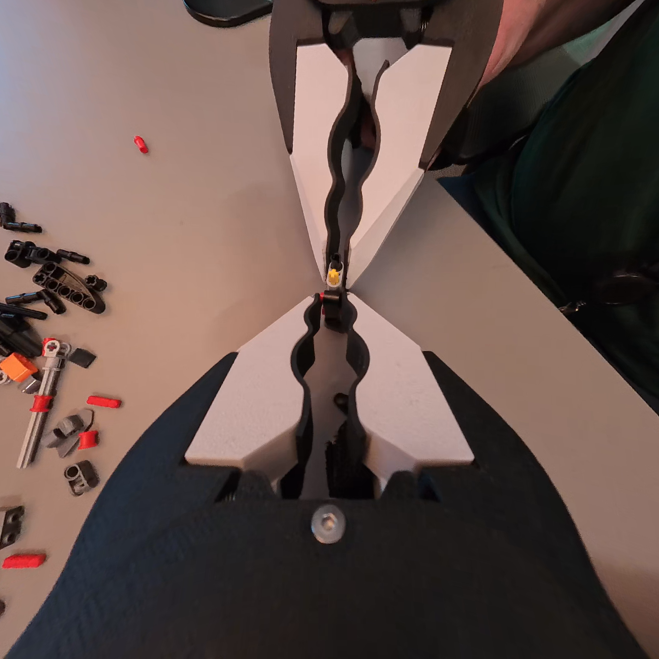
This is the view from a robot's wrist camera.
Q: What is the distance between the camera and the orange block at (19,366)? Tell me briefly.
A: Depth: 14.8 centimetres.
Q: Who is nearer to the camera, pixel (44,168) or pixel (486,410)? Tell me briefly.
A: Pixel (486,410) sits closer.
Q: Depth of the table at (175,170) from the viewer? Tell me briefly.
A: 19.3 centimetres, roughly.
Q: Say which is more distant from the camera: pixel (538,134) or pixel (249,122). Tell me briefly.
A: Pixel (538,134) is more distant.
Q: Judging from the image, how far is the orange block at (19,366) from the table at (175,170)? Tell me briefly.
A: Estimated: 14.6 centimetres.
